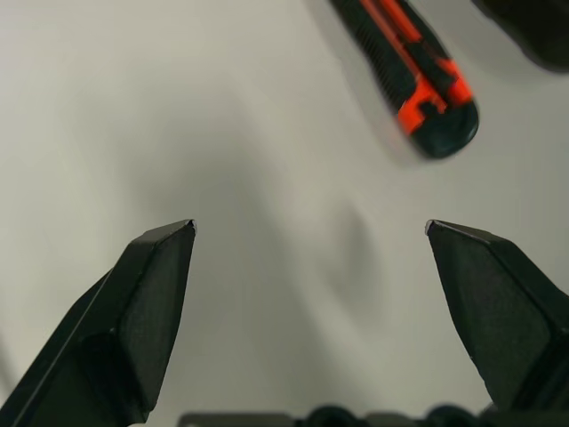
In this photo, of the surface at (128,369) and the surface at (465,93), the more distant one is the surface at (465,93).
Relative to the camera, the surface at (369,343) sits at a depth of 14.9cm.
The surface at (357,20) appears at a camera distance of 15.7cm.
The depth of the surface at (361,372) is 14.8cm.
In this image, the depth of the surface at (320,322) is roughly 14.8cm.
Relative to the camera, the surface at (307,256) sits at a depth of 14.9cm.
